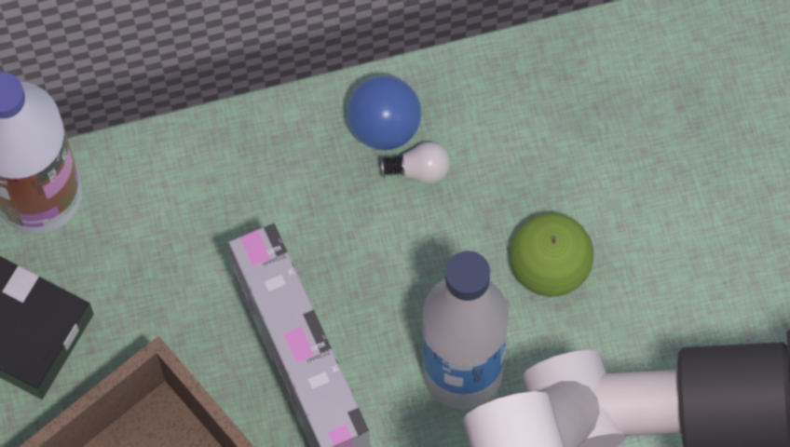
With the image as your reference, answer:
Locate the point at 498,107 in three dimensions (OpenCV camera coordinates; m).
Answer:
(0.080, -0.090, 2.172)

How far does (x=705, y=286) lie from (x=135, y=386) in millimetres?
435

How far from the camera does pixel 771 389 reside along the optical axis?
5.849 ft

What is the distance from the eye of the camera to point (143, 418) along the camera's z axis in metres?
2.09

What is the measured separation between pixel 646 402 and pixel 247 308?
416mm

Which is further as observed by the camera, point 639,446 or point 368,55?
point 368,55

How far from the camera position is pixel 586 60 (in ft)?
7.17

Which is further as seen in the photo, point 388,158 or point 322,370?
point 388,158

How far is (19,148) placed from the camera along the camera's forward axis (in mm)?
1995

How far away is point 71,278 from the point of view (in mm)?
2127

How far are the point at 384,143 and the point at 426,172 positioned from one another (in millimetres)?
38

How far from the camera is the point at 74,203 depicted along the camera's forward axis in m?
2.13

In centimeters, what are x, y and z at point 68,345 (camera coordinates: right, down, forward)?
(-24.3, 9.0, 209.0)

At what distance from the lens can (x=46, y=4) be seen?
2.41 meters

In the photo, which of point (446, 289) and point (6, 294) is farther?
point (6, 294)

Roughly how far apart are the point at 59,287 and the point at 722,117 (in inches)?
20.62

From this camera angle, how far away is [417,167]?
212.8 centimetres
